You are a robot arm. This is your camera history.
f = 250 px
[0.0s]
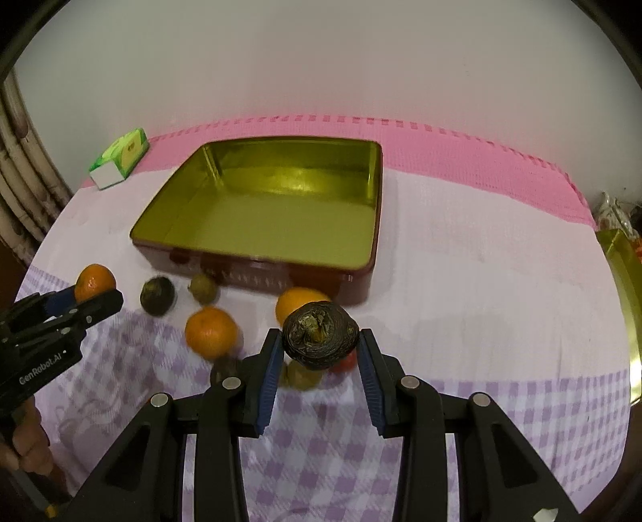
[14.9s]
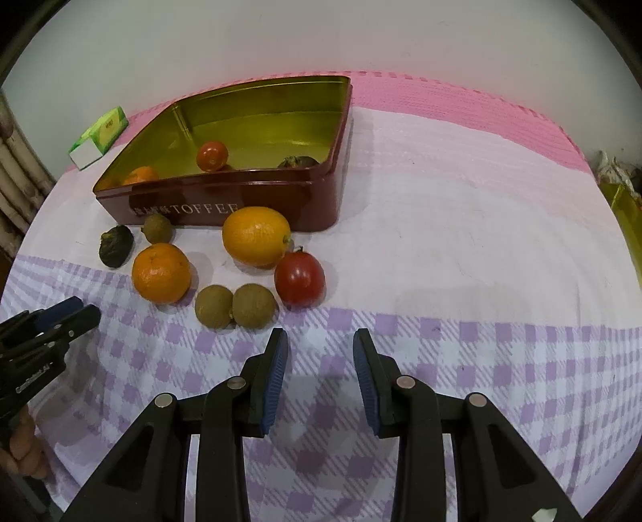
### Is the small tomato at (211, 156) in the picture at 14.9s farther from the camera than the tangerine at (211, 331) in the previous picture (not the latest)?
yes

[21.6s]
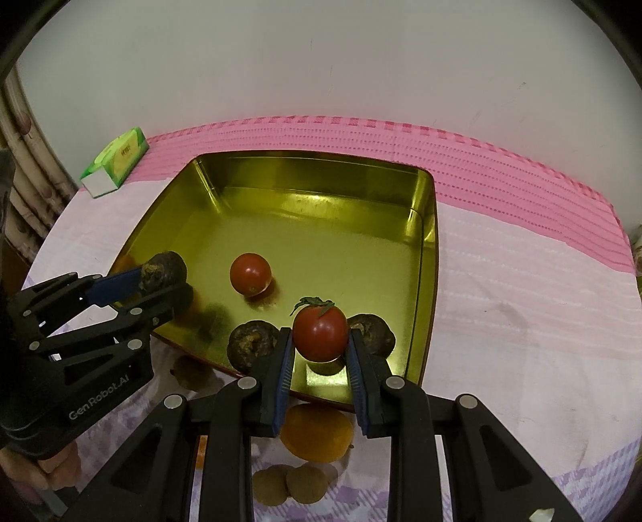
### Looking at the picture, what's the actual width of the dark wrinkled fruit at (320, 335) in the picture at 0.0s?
3.3cm

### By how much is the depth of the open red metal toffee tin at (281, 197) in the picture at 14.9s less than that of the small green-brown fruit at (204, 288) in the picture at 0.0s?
5.5cm

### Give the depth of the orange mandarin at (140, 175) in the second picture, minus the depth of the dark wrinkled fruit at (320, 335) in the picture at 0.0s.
7.0cm

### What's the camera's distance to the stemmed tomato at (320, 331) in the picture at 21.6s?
10.6cm

